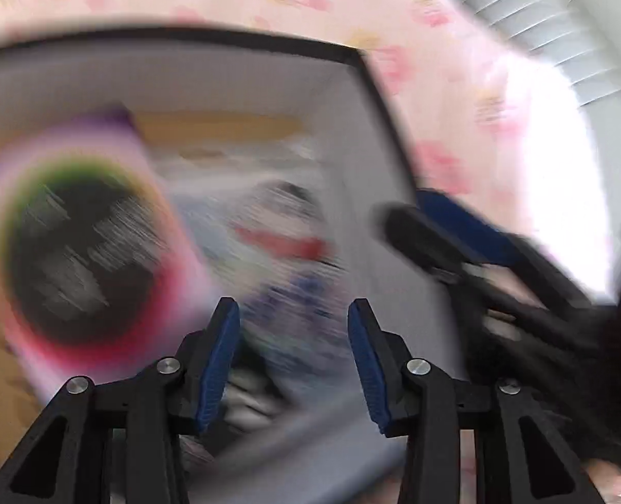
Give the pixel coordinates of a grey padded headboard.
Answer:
(524,10)

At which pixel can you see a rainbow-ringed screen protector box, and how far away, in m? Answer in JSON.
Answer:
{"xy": [88, 251], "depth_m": 0.117}

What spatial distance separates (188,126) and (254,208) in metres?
0.078

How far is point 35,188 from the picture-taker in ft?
0.351

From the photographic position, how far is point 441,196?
0.153 m

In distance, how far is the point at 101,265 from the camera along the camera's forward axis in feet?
0.392

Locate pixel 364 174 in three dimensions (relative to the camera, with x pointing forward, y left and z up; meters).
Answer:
(0.201, -0.036, 0.050)

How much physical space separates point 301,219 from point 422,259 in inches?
4.26

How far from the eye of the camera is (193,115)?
196mm

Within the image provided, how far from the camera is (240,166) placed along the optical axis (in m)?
0.188

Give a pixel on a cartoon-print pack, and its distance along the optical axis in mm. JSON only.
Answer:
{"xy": [283, 246], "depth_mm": 192}

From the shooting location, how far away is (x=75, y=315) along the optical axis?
0.360ft

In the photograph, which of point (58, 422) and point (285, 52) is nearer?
point (58, 422)

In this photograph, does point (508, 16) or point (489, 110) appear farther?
point (508, 16)

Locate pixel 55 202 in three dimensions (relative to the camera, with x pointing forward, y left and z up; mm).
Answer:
(112, 120, 21)

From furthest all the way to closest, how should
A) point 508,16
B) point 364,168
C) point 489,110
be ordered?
point 508,16 > point 489,110 > point 364,168

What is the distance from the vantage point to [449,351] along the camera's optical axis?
0.552ft

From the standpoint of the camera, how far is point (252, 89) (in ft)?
0.625

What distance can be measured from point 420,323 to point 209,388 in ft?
0.471

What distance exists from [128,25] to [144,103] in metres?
0.067

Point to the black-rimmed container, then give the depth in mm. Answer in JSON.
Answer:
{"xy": [242, 38], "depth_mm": 139}
